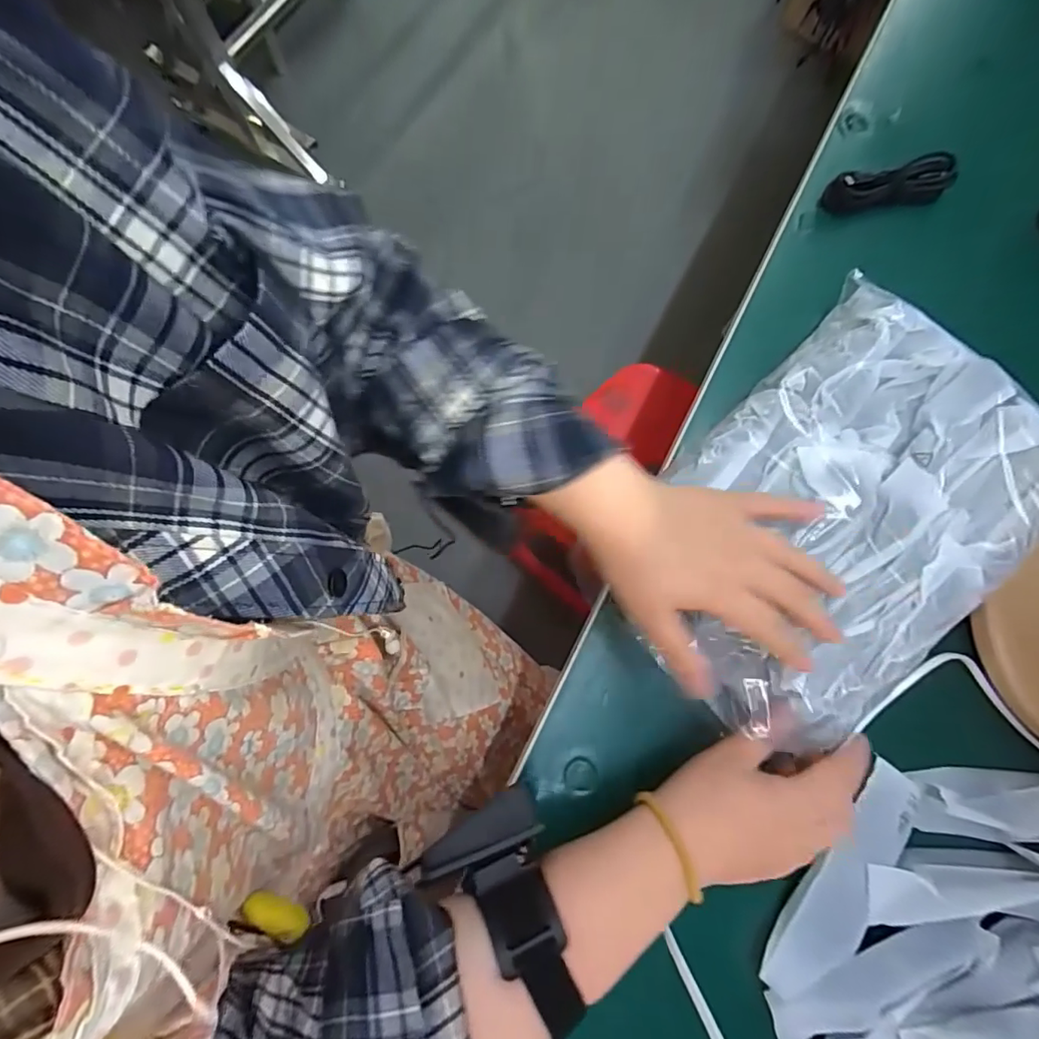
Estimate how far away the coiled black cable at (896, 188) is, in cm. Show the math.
Edges: (818, 204), (957, 173)
Real size: about 12.7 cm
Size in the image = sqrt((957 - 818)^2 + (204 - 173)^2) = 142 px
Focal length: about 520 px
Depth = focal length * real size / size in the image = 520 * 12.7 / 142 = 46.5 cm
